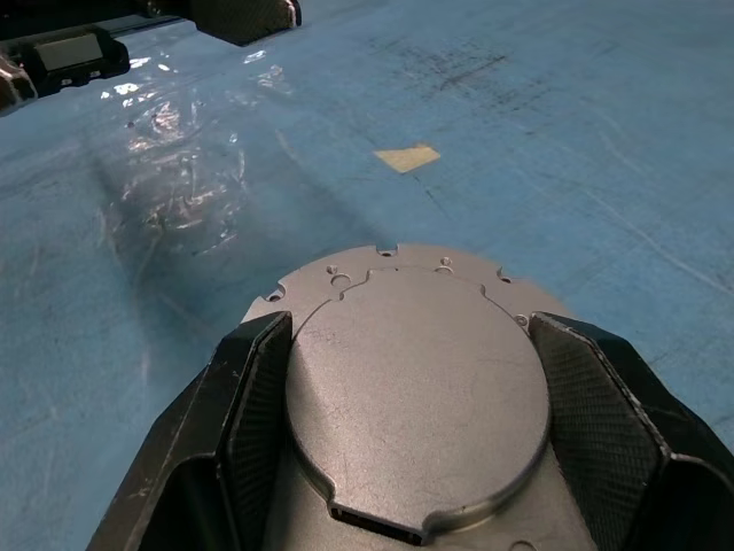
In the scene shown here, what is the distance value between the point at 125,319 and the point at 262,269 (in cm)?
5.9

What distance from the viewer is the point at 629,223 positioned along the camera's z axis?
0.178m

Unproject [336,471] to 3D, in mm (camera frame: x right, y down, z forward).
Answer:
(-4, 33, 76)

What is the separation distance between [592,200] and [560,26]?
0.642 ft

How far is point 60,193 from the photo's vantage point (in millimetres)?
267

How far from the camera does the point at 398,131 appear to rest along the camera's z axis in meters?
0.256

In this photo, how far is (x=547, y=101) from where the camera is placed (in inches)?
9.87

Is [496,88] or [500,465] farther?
[496,88]

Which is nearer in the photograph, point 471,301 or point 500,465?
point 500,465

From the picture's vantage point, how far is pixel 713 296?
5.88 inches

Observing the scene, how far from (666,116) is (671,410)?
214 millimetres

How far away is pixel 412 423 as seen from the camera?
8.3cm

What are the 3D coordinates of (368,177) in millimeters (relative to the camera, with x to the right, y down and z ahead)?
(4, -51, 230)

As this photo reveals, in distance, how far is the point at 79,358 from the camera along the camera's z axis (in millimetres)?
175

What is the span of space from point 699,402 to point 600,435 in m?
0.080

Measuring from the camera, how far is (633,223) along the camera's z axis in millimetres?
177

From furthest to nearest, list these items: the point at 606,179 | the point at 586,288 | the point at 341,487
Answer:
1. the point at 606,179
2. the point at 586,288
3. the point at 341,487
